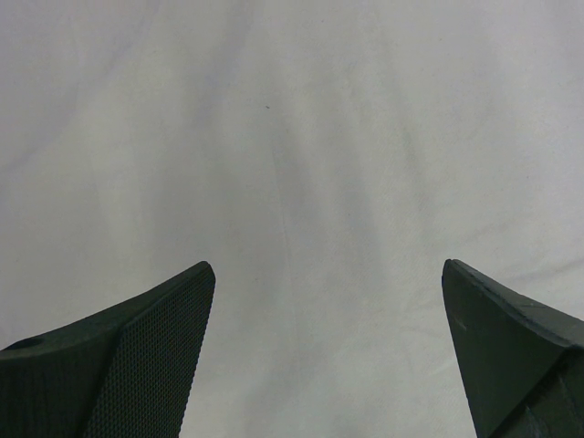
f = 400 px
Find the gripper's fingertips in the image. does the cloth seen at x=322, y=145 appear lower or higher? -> higher
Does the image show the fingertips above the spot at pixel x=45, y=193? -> no
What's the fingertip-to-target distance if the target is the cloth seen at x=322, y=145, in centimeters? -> about 14.6 centimetres
